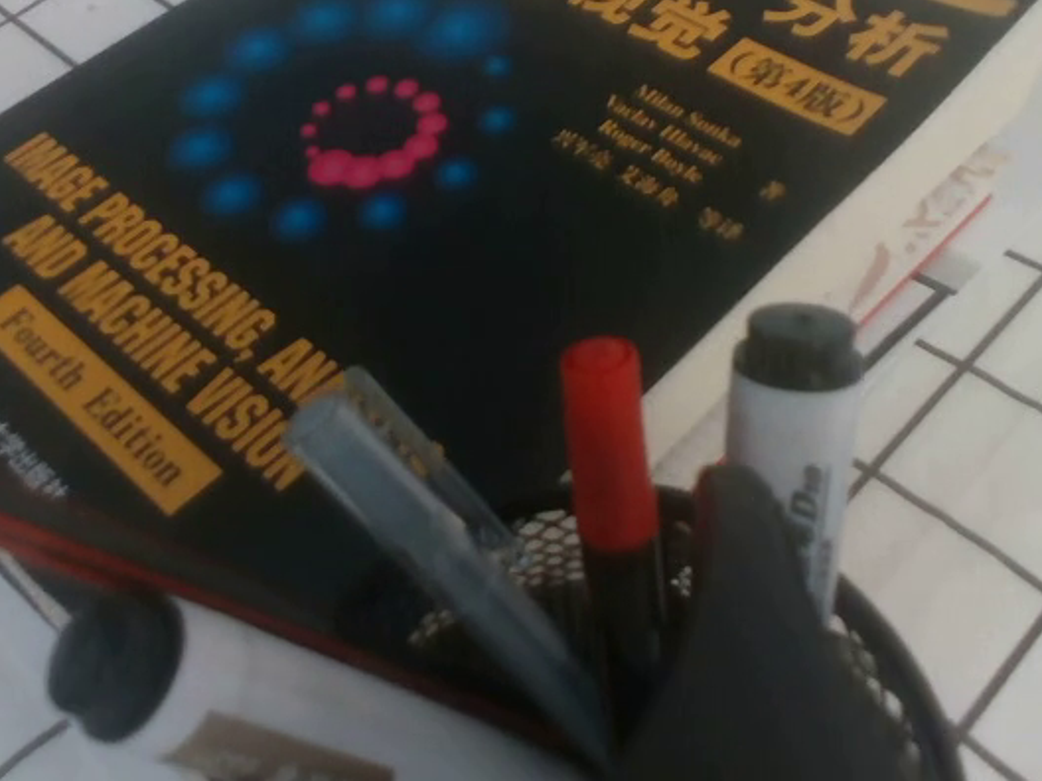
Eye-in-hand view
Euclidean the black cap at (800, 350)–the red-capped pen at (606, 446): 2.5 cm.
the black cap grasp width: 1.3 cm.
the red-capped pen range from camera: 13.7 cm.
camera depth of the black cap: 13.9 cm.
